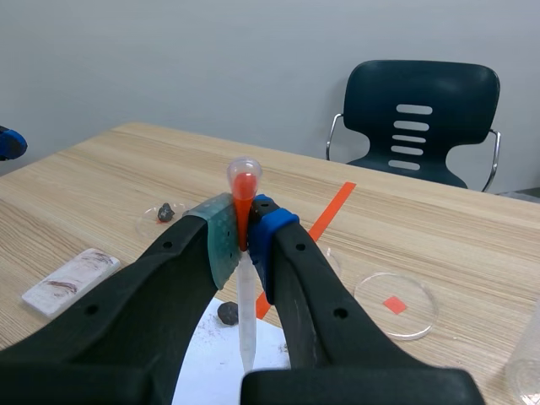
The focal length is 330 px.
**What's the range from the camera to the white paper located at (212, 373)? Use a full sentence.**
The range from the camera to the white paper located at (212, 373) is 322 millimetres.

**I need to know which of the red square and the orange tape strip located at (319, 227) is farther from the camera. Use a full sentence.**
Of the red square and the orange tape strip located at (319, 227), the one sitting further away is the orange tape strip.

